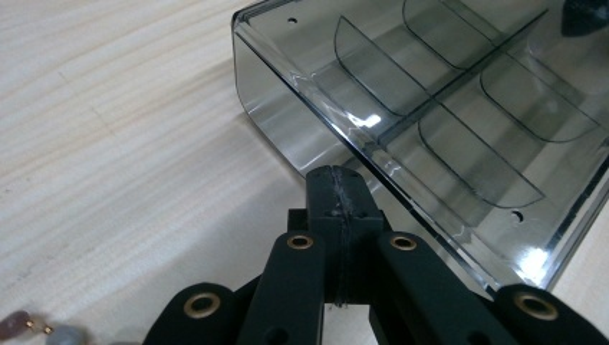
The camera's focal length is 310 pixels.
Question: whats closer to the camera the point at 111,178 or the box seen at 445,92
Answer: The point at 111,178.

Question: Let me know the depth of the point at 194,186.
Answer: 0.130 m.

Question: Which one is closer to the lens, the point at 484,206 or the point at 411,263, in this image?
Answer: The point at 411,263.

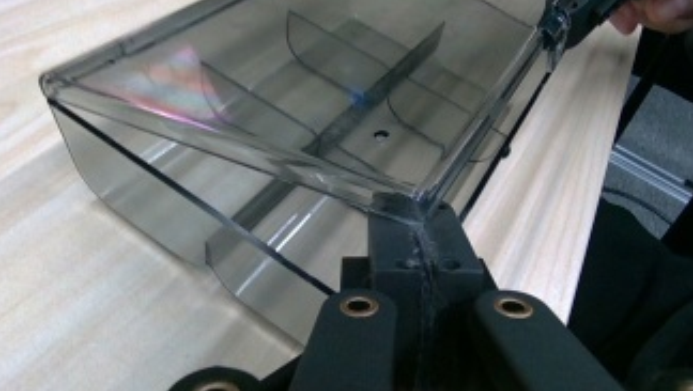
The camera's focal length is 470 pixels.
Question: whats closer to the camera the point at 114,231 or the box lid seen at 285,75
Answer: The point at 114,231.

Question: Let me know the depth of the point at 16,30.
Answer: 0.222 m.

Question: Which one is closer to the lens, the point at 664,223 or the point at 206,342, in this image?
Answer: The point at 206,342.

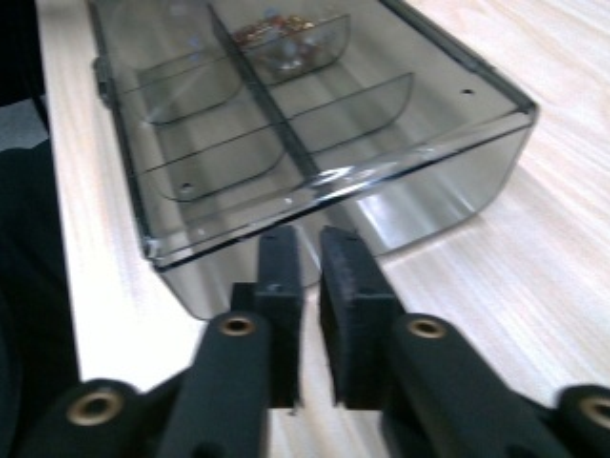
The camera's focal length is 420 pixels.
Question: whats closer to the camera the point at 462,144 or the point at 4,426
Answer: The point at 462,144.

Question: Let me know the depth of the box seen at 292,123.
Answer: 0.208 m.

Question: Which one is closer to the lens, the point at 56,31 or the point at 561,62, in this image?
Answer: The point at 561,62.

